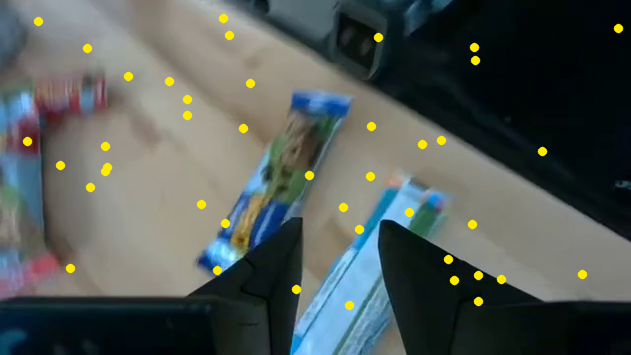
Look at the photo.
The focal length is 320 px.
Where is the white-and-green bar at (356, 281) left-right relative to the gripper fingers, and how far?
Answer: Right 8 millimetres
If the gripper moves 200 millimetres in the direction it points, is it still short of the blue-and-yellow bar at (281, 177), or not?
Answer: No
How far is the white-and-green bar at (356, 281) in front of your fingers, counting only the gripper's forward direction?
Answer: 28 millimetres
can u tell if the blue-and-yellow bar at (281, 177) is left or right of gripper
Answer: Left
